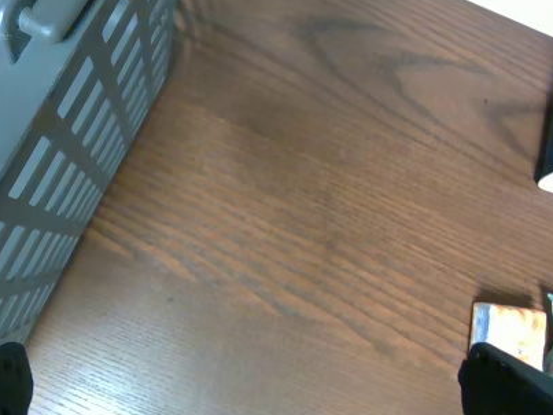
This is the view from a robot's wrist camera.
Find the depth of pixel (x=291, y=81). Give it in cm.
40.6 cm.

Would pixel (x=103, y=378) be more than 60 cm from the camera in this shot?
No.

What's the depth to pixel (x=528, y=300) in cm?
42.3 cm.

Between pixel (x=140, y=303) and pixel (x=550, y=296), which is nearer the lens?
Pixel (x=140, y=303).

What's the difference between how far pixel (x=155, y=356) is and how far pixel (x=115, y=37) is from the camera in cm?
15.0 cm.

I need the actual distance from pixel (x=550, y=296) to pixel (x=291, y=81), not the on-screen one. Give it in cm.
30.6 cm.

